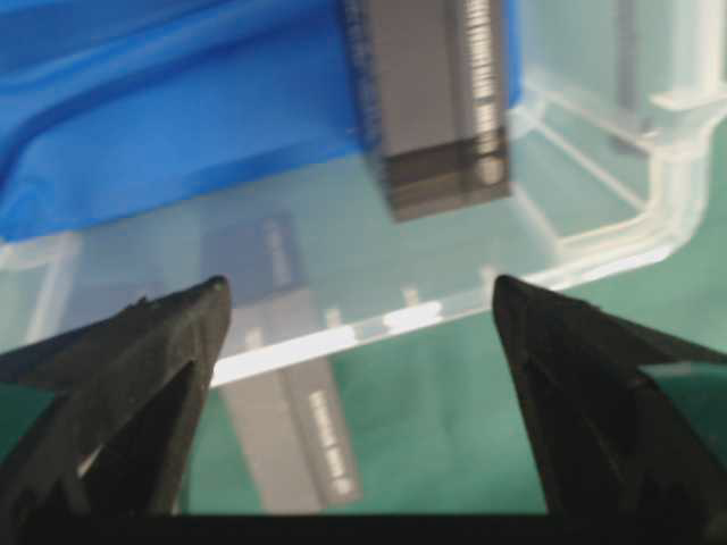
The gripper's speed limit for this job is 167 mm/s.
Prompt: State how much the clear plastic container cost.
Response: I can't tell what the clear plastic container cost from a photo.

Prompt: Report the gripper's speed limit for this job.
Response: 167 mm/s

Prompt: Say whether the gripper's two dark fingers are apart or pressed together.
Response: Apart

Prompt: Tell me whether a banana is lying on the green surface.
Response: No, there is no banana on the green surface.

Prompt: How far is pixel 621,199 from the box at 437,102?
Response: 3.2 inches.

